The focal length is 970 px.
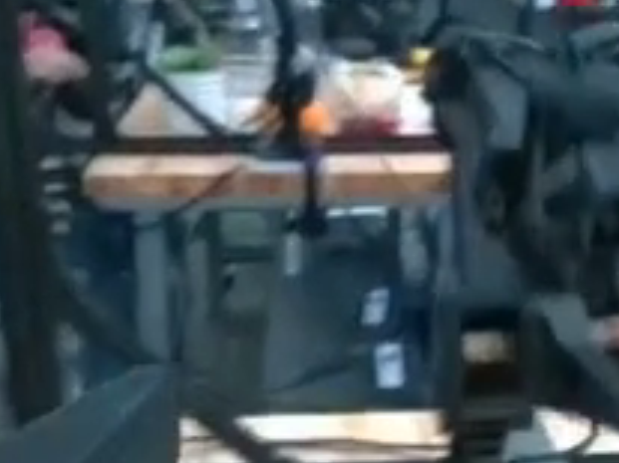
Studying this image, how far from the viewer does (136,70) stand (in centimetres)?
205.3

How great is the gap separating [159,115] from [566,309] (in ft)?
5.665

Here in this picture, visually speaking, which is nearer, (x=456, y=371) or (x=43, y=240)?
(x=456, y=371)

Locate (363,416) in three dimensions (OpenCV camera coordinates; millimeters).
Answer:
(57, 190, 999)

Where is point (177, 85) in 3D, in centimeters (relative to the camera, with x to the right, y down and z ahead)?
(-26.0, -29.5, 202.1)

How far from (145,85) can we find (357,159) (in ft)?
1.700

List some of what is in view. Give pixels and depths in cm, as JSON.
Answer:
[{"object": "table", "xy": [240, 180], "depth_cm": 181.6}]

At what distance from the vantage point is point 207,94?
2.032m

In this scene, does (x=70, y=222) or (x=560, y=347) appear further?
(x=70, y=222)

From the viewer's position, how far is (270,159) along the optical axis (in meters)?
1.837

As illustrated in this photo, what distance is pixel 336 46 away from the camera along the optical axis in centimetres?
205.9

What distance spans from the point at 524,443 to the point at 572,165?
1.510 ft

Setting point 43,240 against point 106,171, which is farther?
point 106,171

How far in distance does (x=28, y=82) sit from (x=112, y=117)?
4.312ft

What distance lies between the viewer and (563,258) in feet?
1.591

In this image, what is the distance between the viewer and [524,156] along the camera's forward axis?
0.533 m

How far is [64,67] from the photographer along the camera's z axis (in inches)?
75.98

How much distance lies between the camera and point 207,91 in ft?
6.685
